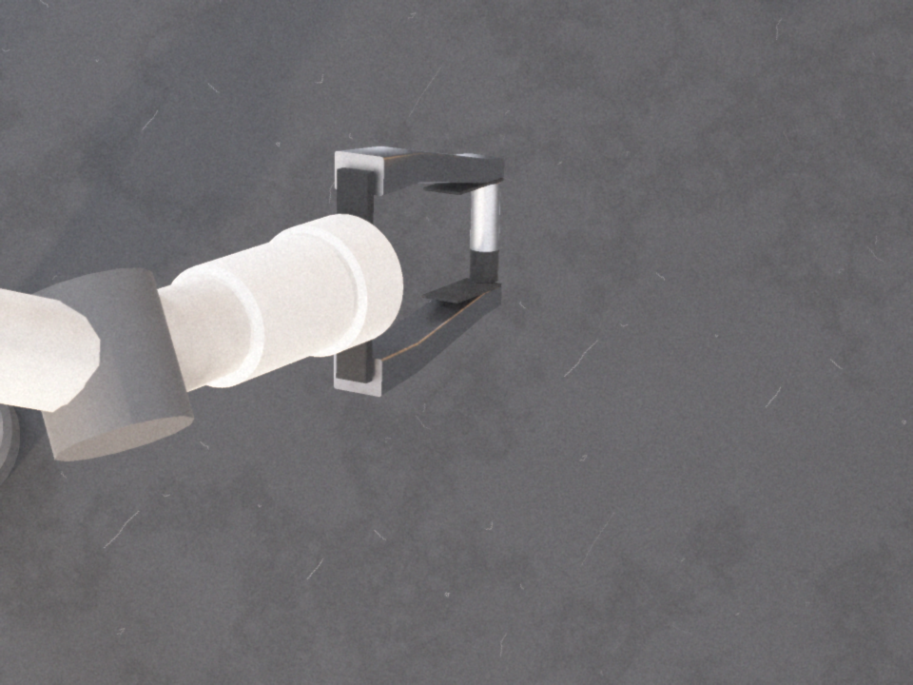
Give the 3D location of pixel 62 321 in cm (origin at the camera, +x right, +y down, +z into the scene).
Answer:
(-15.1, -0.8, 99.5)

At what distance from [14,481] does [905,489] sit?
0.478 meters

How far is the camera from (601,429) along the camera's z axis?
4.594ft

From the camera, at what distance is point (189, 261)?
4.641 ft

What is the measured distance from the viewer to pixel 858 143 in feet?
4.685

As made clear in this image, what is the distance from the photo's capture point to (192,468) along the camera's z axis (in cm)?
139.5

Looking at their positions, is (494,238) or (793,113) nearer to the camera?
(494,238)

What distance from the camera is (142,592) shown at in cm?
138.4

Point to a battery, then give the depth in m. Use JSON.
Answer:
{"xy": [485, 234], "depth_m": 1.273}

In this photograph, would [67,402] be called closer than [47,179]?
Yes

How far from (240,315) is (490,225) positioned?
23.0 centimetres

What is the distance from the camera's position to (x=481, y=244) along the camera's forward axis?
50.16 inches

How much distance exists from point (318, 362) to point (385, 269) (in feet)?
0.860

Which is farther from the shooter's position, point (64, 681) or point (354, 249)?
point (64, 681)

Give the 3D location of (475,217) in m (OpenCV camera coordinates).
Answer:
(0.009, -0.061, 1.273)

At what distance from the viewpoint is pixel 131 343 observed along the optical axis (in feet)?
3.305

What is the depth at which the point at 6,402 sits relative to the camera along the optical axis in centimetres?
99.5

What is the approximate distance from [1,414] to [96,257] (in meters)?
0.107
